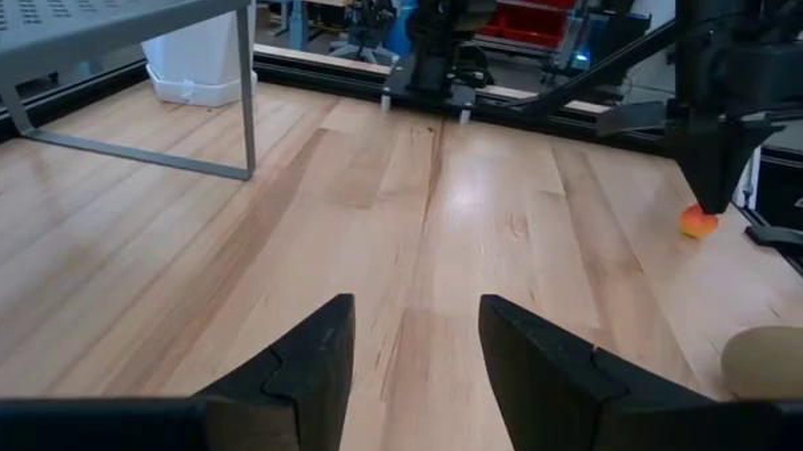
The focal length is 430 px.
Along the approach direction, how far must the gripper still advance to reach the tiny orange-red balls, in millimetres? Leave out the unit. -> 288
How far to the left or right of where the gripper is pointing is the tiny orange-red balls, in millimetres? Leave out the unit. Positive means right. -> 286
